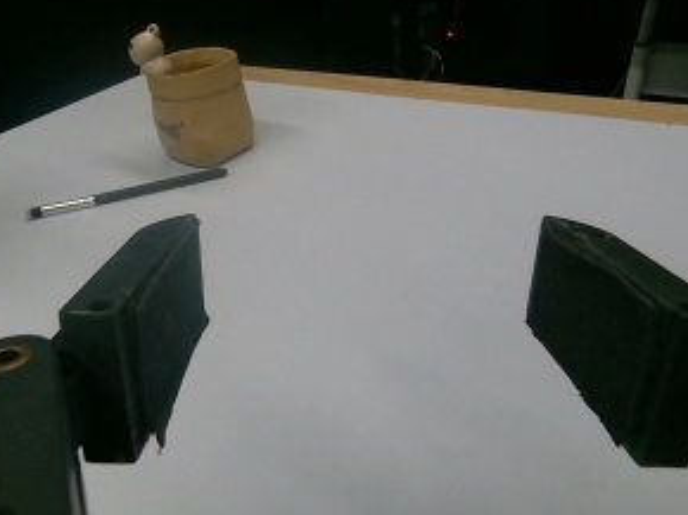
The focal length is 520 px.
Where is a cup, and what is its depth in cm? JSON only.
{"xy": [200, 105], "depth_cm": 38.8}
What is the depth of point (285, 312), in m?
0.261
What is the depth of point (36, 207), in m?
0.389
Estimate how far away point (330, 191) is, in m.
0.357
